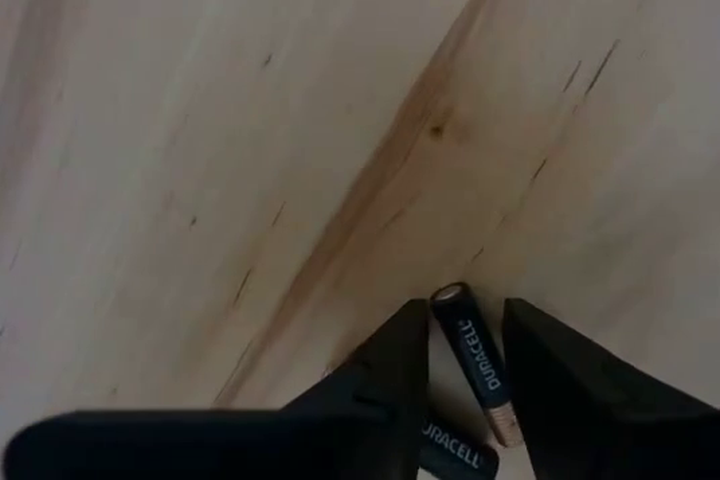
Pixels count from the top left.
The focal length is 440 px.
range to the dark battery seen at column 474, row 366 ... 10 cm
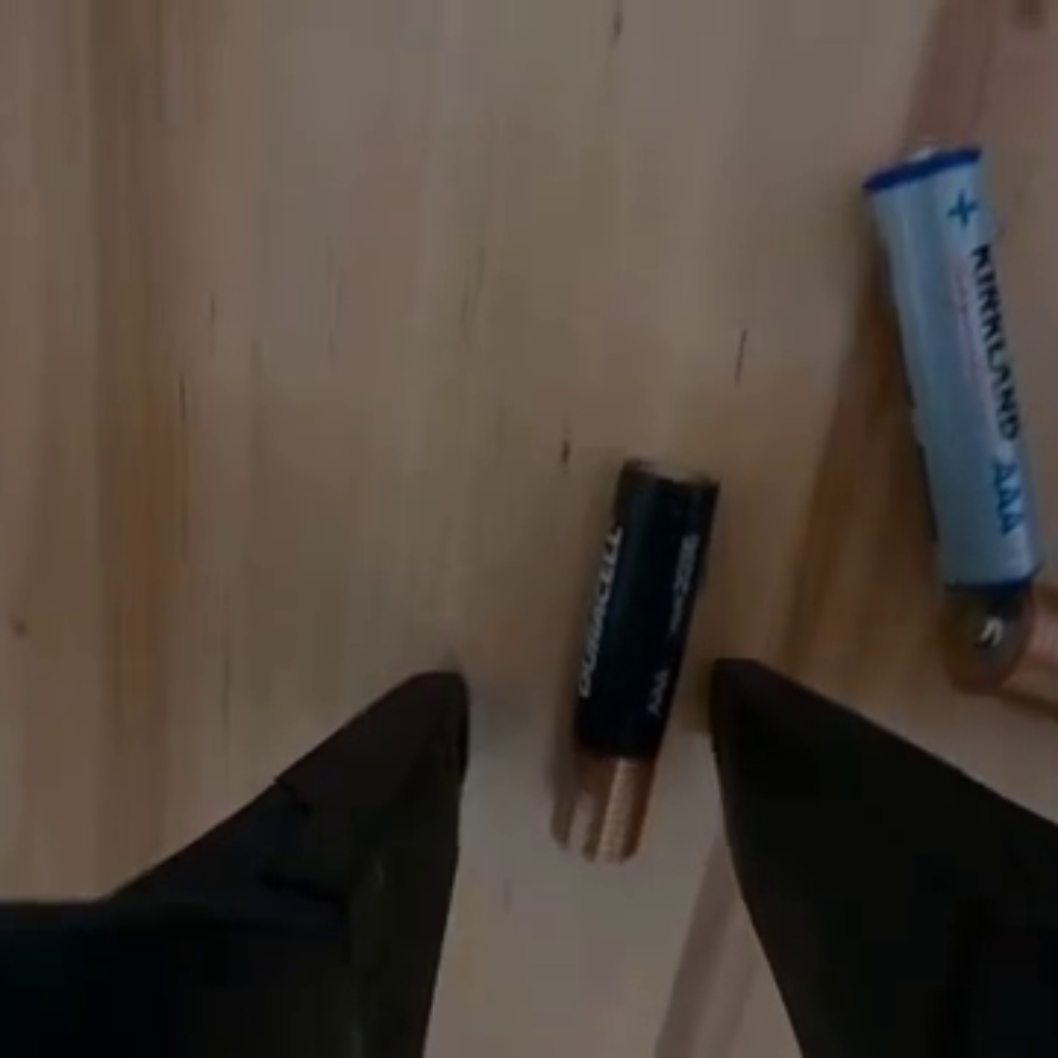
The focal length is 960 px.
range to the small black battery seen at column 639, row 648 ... 10 cm
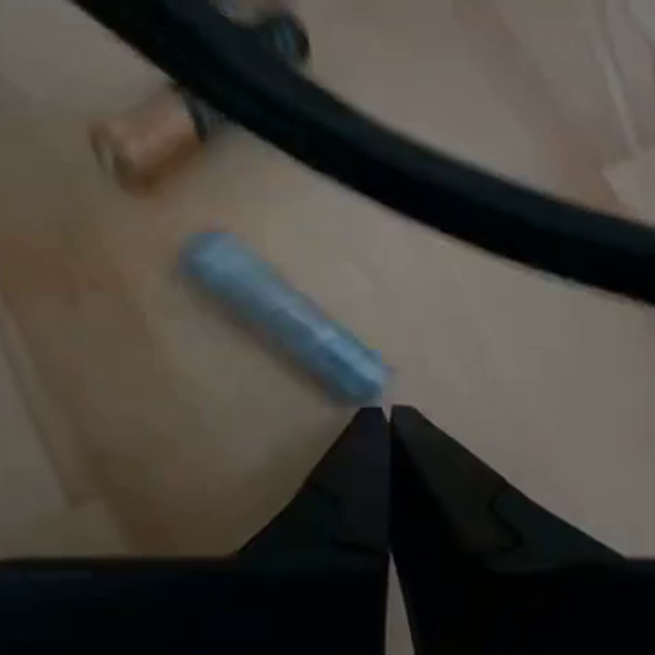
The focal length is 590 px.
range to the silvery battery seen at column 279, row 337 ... 11 cm
